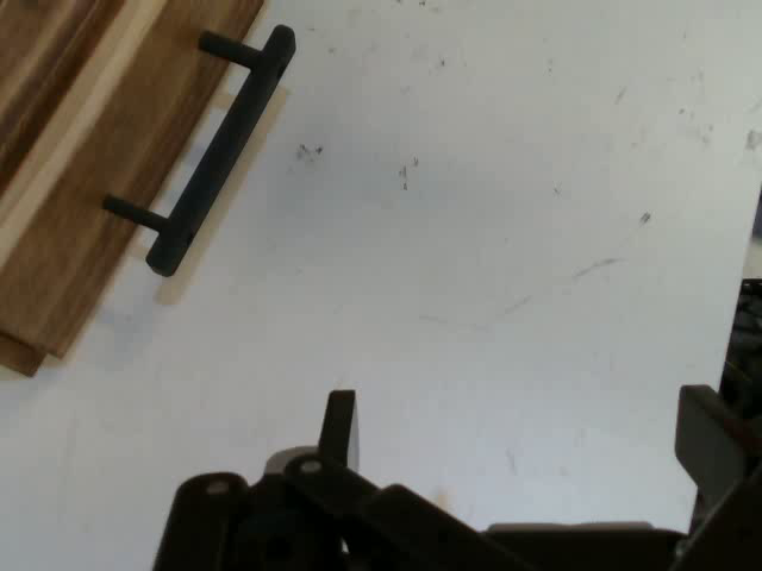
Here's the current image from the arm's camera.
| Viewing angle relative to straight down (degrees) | 18 |
